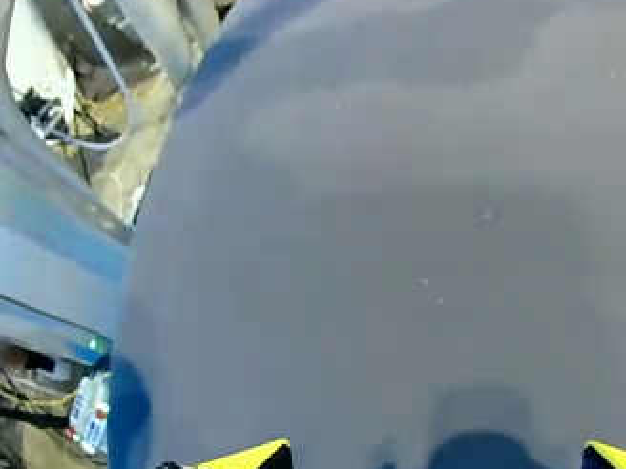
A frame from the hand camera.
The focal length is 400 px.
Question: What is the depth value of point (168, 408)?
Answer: 30.6 cm

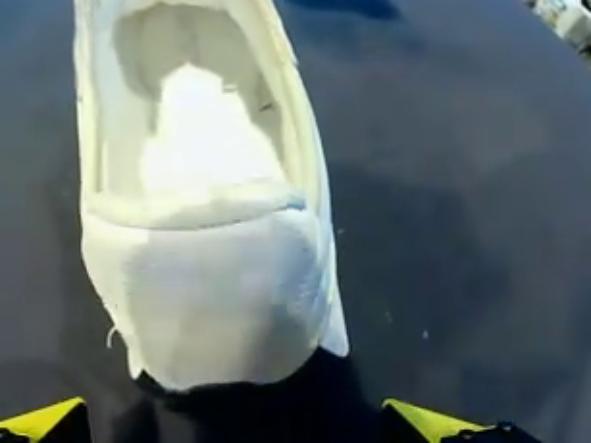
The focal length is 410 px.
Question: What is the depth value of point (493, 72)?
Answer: 26.7 cm

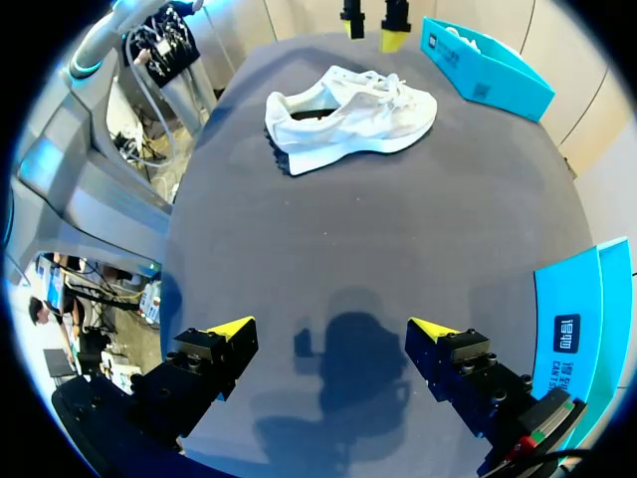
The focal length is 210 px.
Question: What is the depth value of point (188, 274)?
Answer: 28.3 cm

